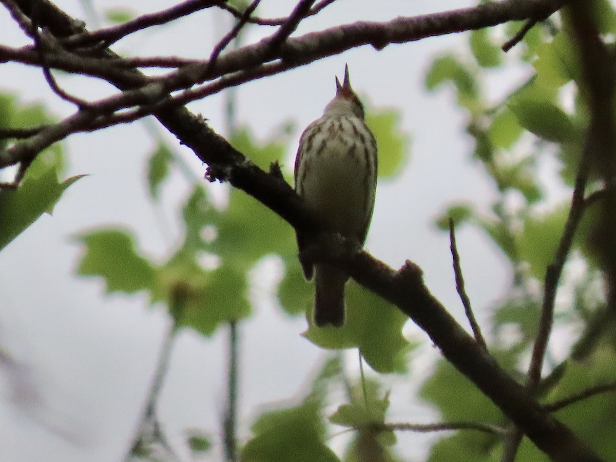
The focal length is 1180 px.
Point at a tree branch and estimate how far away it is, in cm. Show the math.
Position in the image: (462, 289)
Opposite edges: (449, 219), (483, 348)
Size in the image = √((483 - 449)² + (348 - 219)²) = 133 px
Physical size ≈ 7.1 cm
Distance = focal length · physical size / size in the image = 1180 · 7.1 / 133 = 63.0 cm
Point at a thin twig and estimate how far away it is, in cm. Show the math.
Position in the image: (558, 268)
Opposite edges: (530, 390), (591, 131)
Size in the image = √((591 - 530)² + (390 - 131)²) = 266 px
Physical size ≈ 14.1 cm
Distance = focal length · physical size / size in the image = 1180 · 14.1 / 266 = 62.5 cm
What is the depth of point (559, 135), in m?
0.583
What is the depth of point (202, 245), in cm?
77.0
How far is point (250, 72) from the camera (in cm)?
55.3
